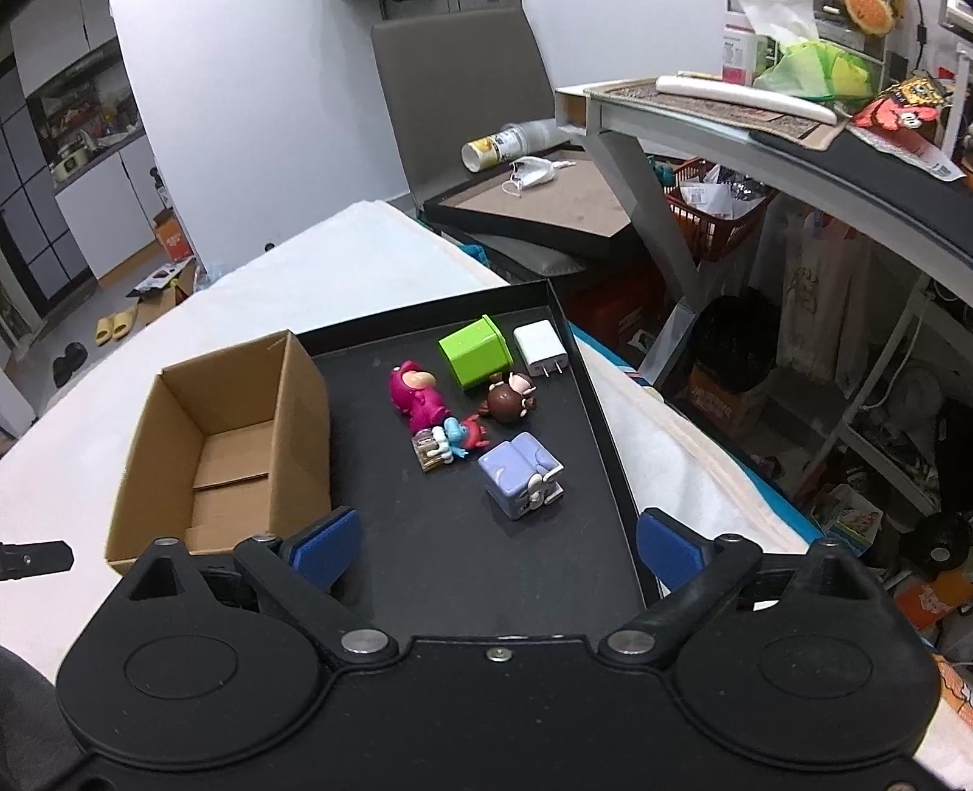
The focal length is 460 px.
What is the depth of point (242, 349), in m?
0.344
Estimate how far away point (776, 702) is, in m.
0.039
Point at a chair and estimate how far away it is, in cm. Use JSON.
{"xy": [461, 109], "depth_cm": 78.6}
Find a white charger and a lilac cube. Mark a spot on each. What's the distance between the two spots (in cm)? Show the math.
White charger: at (539, 351), depth ≈ 40.6 cm
Lilac cube: at (520, 475), depth ≈ 30.5 cm
Difference across the image ≈ 9.8 cm
Depth difference = 40.6 − 30.5 = 10.1 cm
Distance = √(difference across the image² + depth difference²) = √(9.8² + 10.1²) = 14.1 cm
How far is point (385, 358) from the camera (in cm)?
45.6
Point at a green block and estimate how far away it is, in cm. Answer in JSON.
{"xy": [475, 359], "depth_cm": 38.4}
